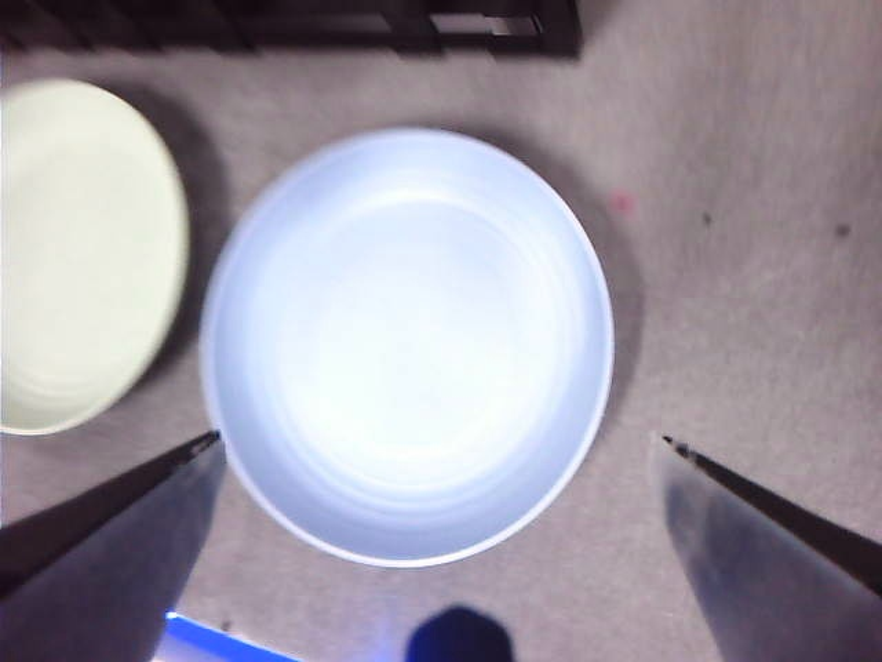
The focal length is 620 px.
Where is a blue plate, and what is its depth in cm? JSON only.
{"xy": [407, 346], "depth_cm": 30.9}
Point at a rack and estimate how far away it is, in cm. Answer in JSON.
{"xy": [343, 26], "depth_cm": 31.1}
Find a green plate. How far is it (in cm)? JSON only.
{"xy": [75, 255], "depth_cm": 37.0}
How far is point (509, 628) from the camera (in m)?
0.288
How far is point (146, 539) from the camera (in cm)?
9.8
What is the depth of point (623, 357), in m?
0.280
